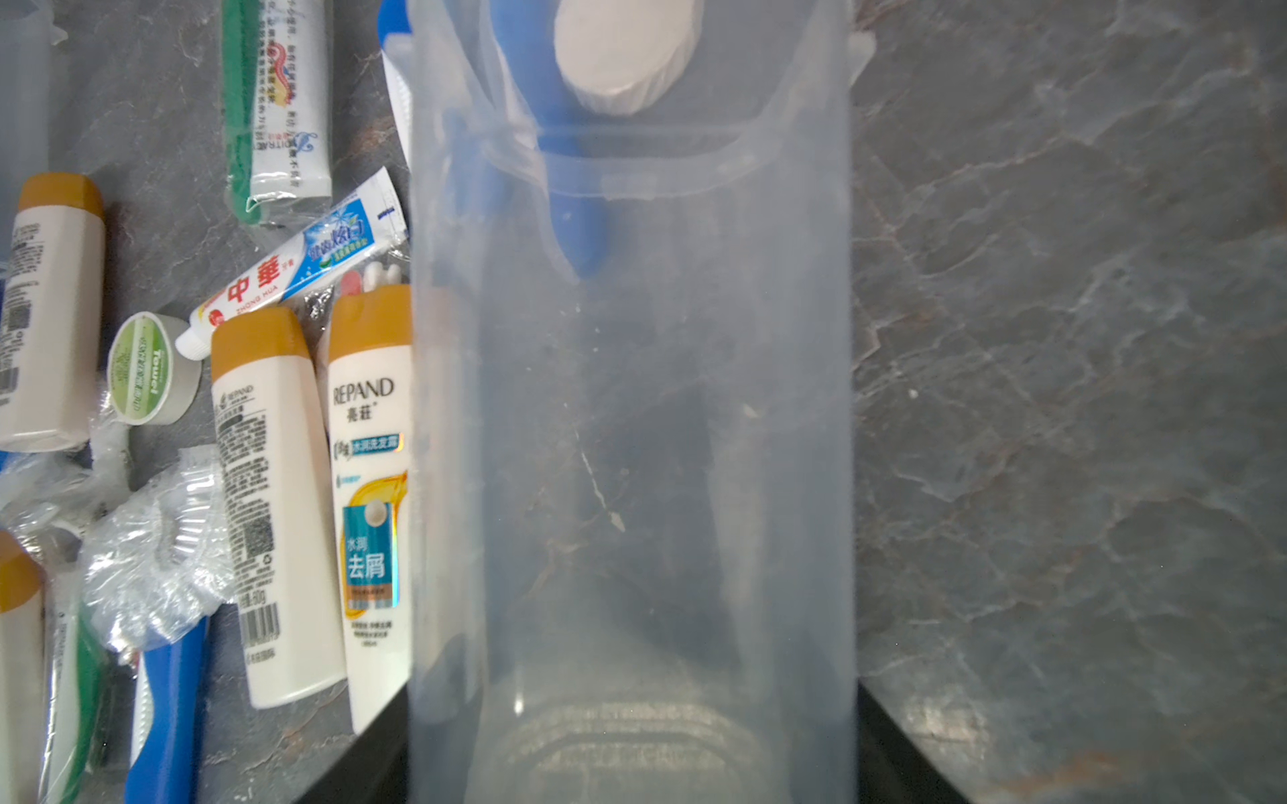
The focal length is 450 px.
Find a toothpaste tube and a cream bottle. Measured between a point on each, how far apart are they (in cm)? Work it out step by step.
Toothpaste tube: at (359, 230), depth ~ 16.4 cm
Cream bottle: at (275, 461), depth ~ 14.5 cm
Gap in the image plane ~ 7.8 cm
Depth gap = 16.4 - 14.5 = 1.9 cm
Total distance = sqrt(gap in the image plane**2 + depth gap**2) = sqrt(7.8**2 + 1.9**2) = 8.0 cm
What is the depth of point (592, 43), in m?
0.135
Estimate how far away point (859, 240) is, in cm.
11.6
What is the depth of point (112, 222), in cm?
22.6
